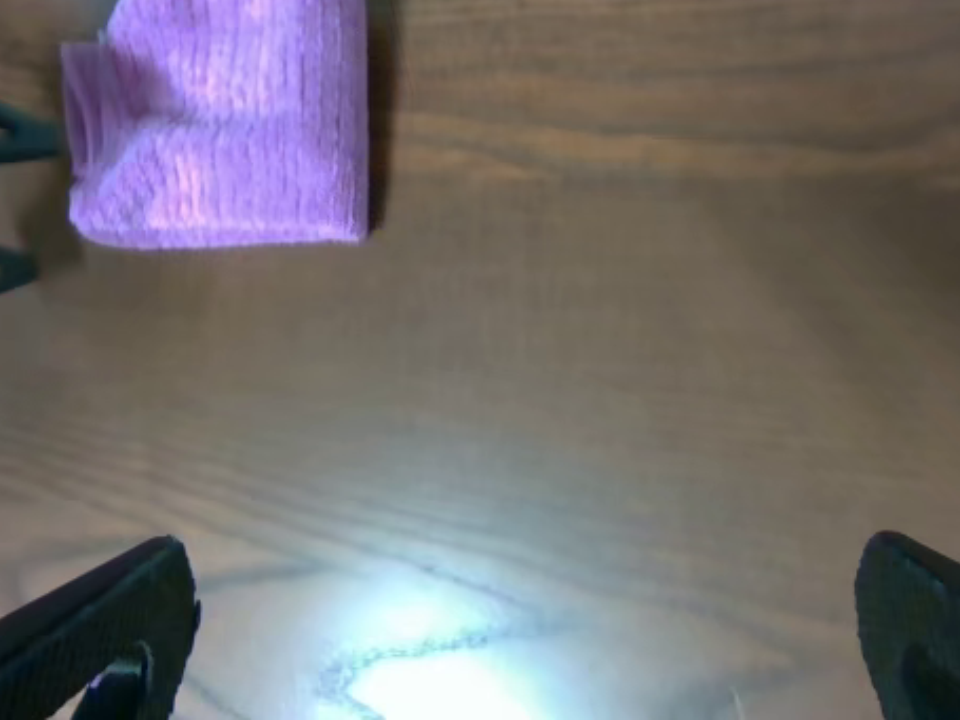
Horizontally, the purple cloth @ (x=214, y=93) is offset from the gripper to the left.
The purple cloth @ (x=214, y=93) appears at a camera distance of 12.0 inches.
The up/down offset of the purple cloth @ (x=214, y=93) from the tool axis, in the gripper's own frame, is 1.7 inches up.
